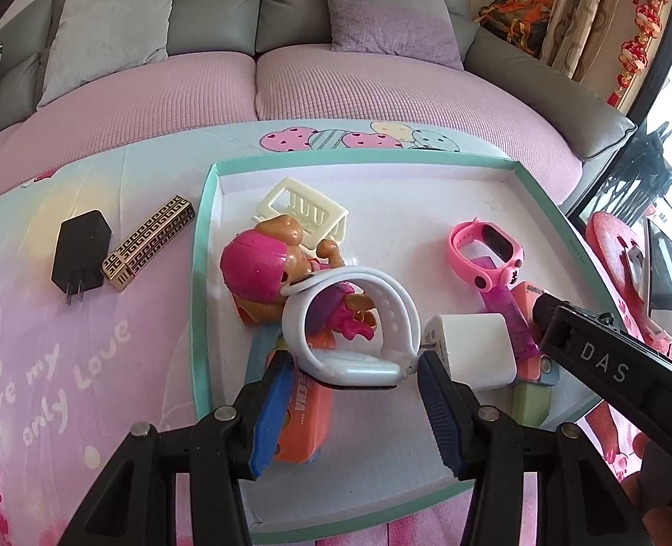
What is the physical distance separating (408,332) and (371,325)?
0.073 ft

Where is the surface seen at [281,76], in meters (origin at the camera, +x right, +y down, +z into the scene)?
(-0.106, -0.363, 0.452)

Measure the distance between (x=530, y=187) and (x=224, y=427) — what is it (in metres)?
0.312

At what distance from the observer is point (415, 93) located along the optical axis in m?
0.429

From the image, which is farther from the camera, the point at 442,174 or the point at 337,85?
the point at 337,85

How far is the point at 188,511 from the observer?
0.314 ft

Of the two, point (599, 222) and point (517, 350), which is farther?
point (599, 222)

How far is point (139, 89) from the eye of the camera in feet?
1.203

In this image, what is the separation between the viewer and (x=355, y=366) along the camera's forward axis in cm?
10.1

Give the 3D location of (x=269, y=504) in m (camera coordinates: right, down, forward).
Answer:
(-0.034, 0.110, 0.107)

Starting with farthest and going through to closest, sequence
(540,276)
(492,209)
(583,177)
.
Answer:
(583,177), (492,209), (540,276)

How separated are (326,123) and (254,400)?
1.020 ft

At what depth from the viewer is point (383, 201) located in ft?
0.738

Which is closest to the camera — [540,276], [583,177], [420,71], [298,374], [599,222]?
[298,374]

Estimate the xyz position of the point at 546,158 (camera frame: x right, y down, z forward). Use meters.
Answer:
(0.467, -0.264, 0.504)

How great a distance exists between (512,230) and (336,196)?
0.519 ft

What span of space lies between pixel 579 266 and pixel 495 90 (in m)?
0.674

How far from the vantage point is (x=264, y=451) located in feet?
0.225

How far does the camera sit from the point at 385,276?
0.367ft

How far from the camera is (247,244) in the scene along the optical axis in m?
0.121

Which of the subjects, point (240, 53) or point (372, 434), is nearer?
point (372, 434)

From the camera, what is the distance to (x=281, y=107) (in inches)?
15.10

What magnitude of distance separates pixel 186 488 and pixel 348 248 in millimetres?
174
